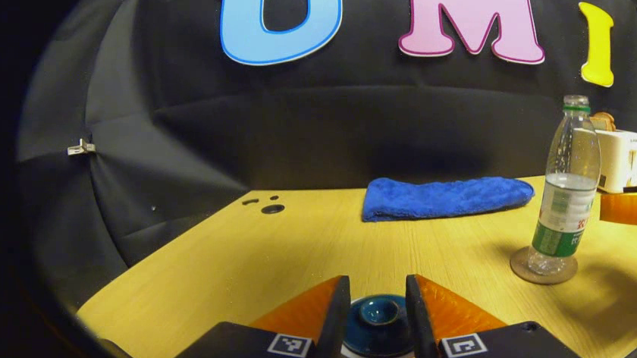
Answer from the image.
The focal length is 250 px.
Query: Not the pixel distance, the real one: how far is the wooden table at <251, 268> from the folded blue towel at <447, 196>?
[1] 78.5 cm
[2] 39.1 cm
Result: 2
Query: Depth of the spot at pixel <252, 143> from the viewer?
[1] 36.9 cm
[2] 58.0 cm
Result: 2
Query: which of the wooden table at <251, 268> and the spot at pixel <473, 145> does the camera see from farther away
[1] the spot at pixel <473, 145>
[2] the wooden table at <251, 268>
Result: 1
